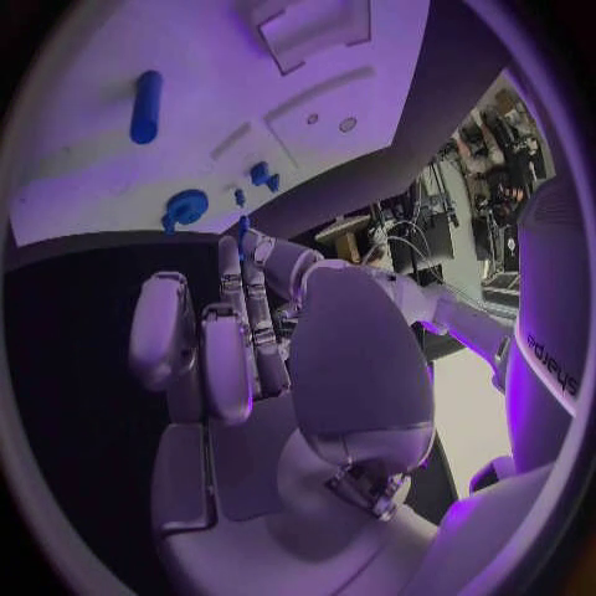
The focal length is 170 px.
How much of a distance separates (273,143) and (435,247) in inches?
63.07

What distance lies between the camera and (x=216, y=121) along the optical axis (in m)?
0.108

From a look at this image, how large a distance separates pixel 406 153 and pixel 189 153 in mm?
378

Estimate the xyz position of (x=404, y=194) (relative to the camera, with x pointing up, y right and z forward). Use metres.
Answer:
(0.352, 0.469, 0.566)

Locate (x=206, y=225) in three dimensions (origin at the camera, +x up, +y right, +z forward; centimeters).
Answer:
(11.7, -17.5, 29.9)

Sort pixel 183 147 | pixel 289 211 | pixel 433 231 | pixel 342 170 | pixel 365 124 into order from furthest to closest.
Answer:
pixel 433 231 > pixel 289 211 > pixel 342 170 > pixel 365 124 > pixel 183 147

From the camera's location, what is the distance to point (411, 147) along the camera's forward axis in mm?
226

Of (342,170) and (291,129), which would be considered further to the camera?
(342,170)

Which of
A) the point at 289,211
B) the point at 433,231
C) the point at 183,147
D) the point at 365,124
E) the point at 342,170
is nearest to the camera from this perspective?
the point at 183,147

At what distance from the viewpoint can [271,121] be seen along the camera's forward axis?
5.13 inches

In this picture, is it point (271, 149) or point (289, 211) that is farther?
point (289, 211)

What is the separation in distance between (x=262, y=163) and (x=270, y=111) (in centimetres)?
7.0

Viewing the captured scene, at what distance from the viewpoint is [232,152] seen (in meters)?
0.153

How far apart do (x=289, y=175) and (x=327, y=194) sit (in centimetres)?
16.2

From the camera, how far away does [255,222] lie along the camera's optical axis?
0.389 metres

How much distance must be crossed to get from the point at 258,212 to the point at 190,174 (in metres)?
0.201

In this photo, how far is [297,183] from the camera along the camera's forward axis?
0.917 ft

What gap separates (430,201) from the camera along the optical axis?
104.3cm

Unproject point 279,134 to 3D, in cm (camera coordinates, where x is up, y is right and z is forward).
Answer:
(14.5, -1.5, 15.1)

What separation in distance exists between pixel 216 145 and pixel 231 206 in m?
0.142

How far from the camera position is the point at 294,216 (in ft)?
1.504

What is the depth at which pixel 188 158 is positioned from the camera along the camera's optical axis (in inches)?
5.18

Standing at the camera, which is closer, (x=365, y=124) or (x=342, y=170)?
(x=365, y=124)
